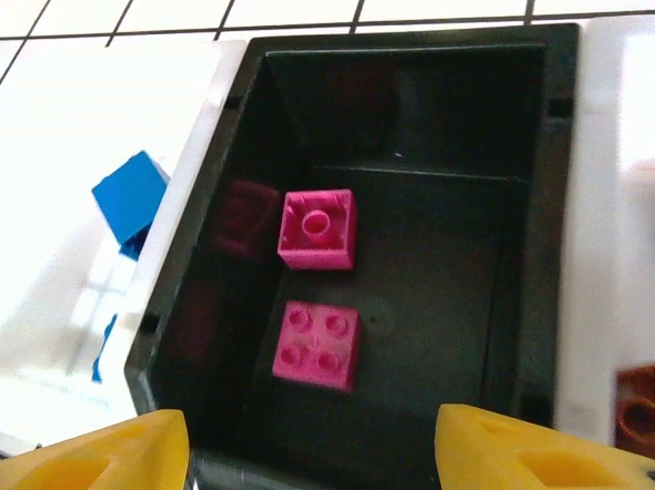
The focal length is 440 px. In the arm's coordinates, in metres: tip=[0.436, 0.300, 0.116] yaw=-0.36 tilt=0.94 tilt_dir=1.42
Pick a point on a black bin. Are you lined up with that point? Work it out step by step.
Black bin: pixel (544, 221)
Where the gripper would land if lowered vertically: (374, 454)
Gap right in the picture ~ 0.062 m
Gap up in the picture ~ 0.054 m
Picture right, in the arm's axes = (cos(yaw), sin(yaw)) = (cos(-0.36), sin(-0.36)) = (0.936, -0.352)
Picture up, in the arm's axes = (-sin(yaw), cos(yaw)) = (0.352, 0.936)
Move = gap right * picture right + gap up * picture up = 0.062 * (0.936, -0.352) + 0.054 * (0.352, 0.936) = (0.077, 0.029) m
Goal = tip + move = (0.436, 0.300) + (0.077, 0.029) = (0.513, 0.329) m
Distance to move = sqrt(0.077**2 + 0.029**2) = 0.082 m
Lined up (within 0.02 m)? 0.082 >= 0.02, so no
